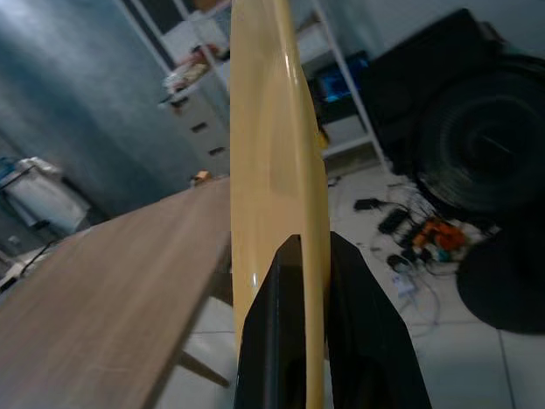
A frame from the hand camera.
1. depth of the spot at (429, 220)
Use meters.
It's about 1.187 meters away.
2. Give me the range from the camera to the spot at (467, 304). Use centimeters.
Around 90.8 centimeters.
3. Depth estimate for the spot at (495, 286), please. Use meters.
That's 0.896 meters.
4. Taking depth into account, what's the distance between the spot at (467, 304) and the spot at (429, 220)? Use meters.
~0.346 meters
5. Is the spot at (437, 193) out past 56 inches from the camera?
no
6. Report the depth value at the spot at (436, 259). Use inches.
I'd say 42.0 inches.
